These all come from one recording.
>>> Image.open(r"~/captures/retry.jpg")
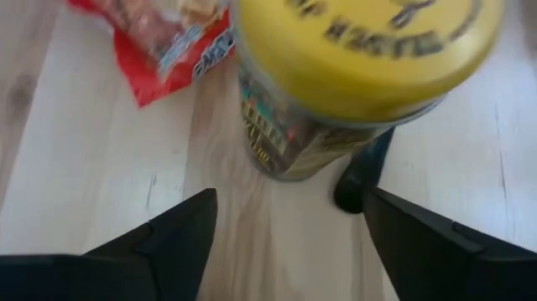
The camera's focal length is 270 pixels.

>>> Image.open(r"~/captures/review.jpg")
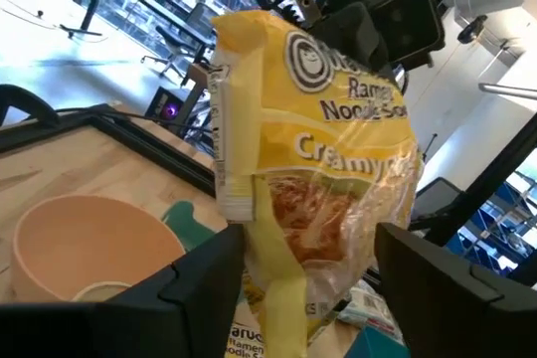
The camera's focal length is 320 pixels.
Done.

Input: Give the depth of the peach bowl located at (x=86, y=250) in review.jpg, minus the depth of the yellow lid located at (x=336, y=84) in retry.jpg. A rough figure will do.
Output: 12 inches
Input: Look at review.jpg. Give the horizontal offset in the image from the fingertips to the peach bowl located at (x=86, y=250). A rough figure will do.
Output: 9 inches to the left
